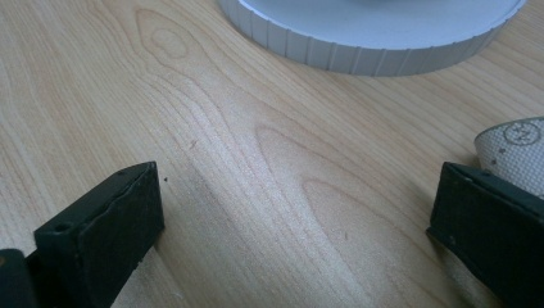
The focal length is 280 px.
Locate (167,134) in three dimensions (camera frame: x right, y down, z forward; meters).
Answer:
(-0.042, -0.008, 0.112)

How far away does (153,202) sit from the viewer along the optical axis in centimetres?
8.0

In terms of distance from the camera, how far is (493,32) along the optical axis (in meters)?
0.124

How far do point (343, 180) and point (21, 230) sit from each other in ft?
0.372

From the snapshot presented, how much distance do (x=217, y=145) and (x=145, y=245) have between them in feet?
0.149

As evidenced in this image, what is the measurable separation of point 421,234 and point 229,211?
6.6 centimetres

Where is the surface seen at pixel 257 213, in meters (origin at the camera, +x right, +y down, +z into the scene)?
(-0.005, 0.021, 0.097)

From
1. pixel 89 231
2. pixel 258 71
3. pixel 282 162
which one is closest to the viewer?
pixel 89 231

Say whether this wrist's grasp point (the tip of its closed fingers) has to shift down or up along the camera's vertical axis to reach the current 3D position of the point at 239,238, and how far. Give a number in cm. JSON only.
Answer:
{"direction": "down", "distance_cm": 2.2}

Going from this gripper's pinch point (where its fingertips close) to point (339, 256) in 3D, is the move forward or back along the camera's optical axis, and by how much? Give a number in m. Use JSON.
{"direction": "back", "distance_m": 0.022}

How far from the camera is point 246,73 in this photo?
12.6 cm

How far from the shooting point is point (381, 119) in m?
0.115

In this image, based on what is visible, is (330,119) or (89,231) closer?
(89,231)

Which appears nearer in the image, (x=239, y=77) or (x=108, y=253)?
(x=108, y=253)

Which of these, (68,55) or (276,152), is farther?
(68,55)

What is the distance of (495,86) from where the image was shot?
12.2 cm

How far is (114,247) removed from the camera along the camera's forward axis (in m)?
0.064

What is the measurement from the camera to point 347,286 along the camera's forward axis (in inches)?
3.41

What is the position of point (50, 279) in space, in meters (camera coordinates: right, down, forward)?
(-0.044, 0.025, 0.055)

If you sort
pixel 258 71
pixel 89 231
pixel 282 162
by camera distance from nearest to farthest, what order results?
1. pixel 89 231
2. pixel 282 162
3. pixel 258 71

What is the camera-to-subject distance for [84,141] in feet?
0.362

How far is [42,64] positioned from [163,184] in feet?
0.292

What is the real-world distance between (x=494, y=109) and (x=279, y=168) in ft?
0.312

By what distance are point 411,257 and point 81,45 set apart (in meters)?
0.169

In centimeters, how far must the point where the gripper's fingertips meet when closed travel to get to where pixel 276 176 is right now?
1.1

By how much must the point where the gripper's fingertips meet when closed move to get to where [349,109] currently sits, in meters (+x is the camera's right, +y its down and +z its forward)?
(0.024, -0.025, 0.005)

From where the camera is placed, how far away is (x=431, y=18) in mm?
124
